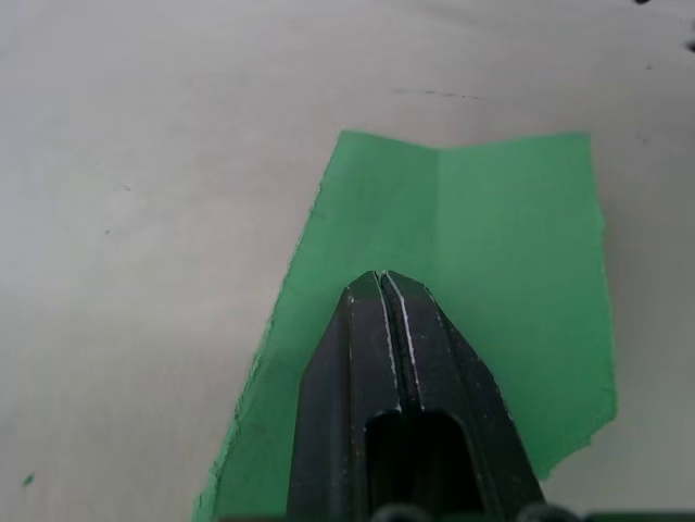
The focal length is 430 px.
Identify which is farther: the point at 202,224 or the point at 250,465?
the point at 202,224

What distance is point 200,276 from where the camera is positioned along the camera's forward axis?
10.1 cm

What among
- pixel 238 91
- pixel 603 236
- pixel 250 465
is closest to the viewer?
pixel 250 465

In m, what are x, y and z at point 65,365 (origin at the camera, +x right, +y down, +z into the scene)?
(-0.060, 0.022, 0.089)

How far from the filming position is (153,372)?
0.089 m

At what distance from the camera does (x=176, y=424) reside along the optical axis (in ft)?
0.276

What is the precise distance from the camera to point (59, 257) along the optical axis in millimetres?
101

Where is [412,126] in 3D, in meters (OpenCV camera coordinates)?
(0.020, -0.042, 0.133)

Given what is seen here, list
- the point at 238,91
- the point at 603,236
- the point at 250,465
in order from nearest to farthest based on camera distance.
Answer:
the point at 250,465 → the point at 603,236 → the point at 238,91

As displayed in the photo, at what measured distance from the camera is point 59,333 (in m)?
0.092

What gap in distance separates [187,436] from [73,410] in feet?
0.081

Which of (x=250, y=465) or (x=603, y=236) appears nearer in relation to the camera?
(x=250, y=465)

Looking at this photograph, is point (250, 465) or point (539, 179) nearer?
point (250, 465)

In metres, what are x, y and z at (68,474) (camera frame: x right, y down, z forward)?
(-0.052, 0.040, 0.079)

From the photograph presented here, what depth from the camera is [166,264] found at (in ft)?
0.335

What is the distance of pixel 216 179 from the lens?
11.7 centimetres

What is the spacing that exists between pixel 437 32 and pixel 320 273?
118 mm

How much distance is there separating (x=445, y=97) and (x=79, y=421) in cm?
13.6

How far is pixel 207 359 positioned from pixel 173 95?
90 mm

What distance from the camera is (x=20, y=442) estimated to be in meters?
0.081

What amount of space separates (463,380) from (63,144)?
4.94 inches

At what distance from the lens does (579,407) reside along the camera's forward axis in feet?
0.269

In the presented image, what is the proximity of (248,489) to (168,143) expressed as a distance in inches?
3.74
